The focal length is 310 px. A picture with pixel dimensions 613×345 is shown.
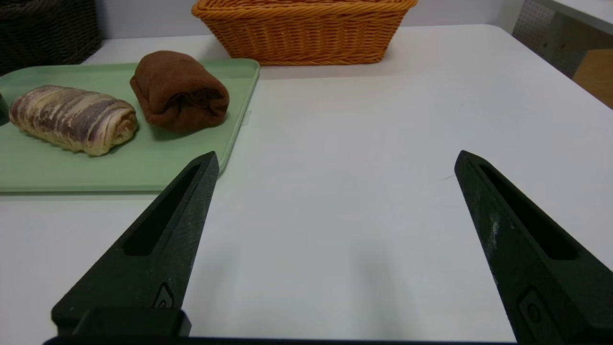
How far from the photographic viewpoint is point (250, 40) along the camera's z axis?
0.424 metres

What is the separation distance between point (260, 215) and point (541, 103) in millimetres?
340

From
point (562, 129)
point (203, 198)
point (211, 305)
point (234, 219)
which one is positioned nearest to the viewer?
point (203, 198)

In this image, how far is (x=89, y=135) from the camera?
293 mm

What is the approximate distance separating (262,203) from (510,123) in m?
0.271

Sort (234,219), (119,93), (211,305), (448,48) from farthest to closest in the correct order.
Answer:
(448,48) > (119,93) > (234,219) > (211,305)

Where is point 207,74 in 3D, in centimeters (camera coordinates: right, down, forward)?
(-10.2, -10.1, 31.3)

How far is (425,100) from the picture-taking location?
1.203 ft

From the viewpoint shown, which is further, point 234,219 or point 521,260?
point 234,219

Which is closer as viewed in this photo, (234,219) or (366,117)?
(234,219)

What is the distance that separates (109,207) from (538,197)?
35.3 centimetres

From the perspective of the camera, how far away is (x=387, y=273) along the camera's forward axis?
8.02 inches

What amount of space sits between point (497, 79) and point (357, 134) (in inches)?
8.81

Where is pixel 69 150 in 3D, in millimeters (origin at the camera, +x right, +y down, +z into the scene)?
(-251, -26, 324)

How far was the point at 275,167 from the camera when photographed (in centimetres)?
29.0

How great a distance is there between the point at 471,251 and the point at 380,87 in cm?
24.7

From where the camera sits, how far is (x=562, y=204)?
0.786ft

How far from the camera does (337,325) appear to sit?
181 mm

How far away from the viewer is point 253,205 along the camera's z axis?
255mm

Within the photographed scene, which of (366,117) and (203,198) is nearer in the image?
(203,198)

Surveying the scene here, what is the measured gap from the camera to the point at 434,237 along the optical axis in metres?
0.223

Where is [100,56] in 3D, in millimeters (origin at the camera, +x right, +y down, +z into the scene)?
(-365, -207, 540)

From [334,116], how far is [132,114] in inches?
8.47
